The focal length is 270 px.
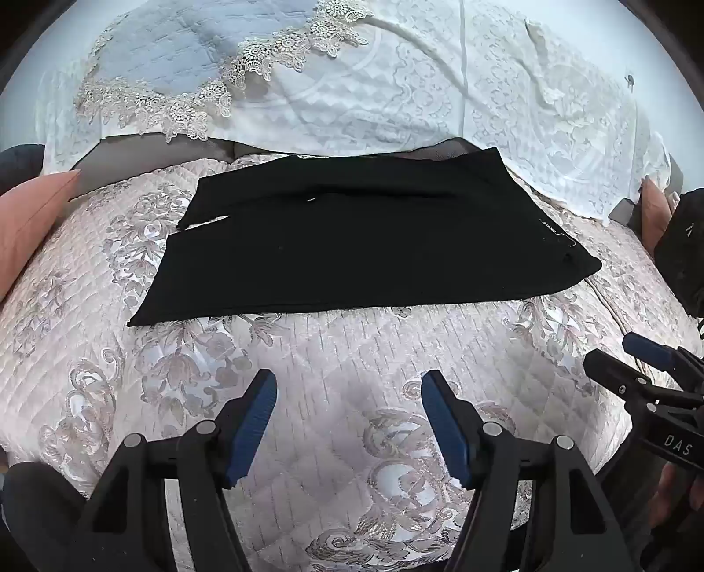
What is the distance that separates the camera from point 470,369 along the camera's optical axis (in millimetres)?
188

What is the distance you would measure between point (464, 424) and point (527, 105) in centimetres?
72.3

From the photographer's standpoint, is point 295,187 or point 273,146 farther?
point 273,146

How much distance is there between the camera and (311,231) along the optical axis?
0.282 metres

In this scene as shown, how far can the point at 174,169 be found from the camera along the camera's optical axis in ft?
1.415

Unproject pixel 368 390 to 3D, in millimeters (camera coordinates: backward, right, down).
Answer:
(-173, 14, 58)

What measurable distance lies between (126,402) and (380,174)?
0.415 metres

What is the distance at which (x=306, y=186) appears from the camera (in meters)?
0.329

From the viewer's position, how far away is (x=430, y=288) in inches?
9.31

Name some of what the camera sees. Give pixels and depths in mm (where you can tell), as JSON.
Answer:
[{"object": "white lace cover", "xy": [396, 87]}, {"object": "pink quilted bedspread", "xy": [352, 351], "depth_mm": 193}, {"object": "grey lace-trimmed cushion", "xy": [166, 48]}]

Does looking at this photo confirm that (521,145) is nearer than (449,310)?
No

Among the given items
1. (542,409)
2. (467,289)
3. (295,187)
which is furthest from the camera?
(295,187)

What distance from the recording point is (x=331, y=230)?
283 mm

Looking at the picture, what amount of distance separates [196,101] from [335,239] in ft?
1.476

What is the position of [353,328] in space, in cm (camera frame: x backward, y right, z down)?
(-20.6, 0.4, 2.0)

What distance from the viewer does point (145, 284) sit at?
246 mm

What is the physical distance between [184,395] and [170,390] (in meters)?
0.013

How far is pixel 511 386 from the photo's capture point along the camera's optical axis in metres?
0.179
